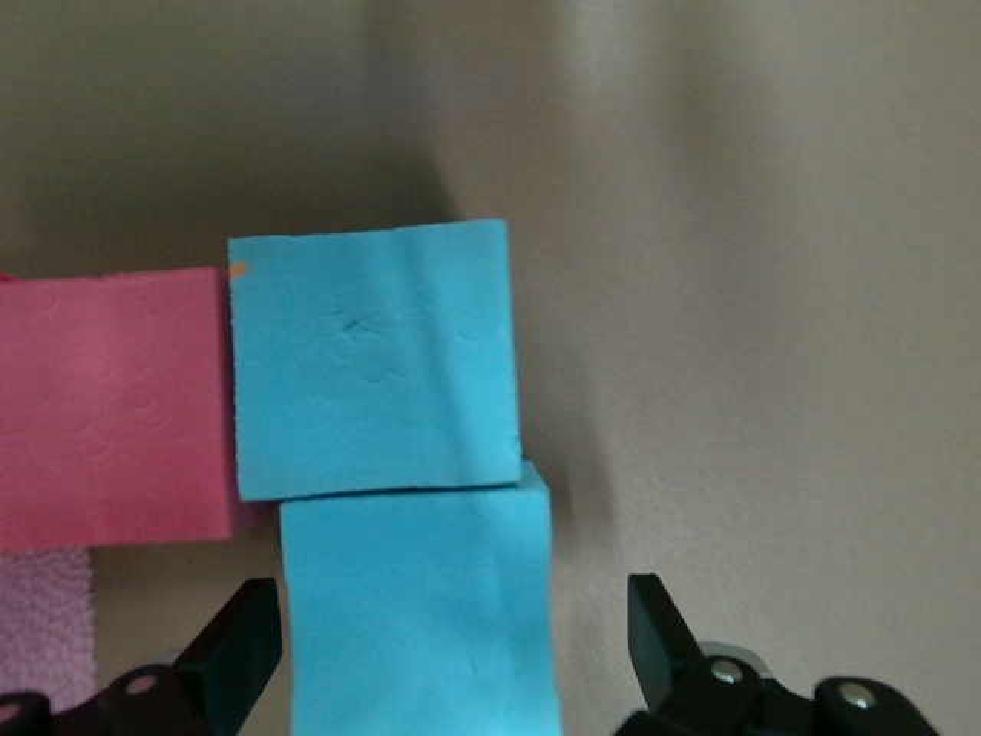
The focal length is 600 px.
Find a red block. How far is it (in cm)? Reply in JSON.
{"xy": [117, 437], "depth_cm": 12.5}
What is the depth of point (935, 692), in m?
0.187
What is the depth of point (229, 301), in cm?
13.0
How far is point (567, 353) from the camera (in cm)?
19.0
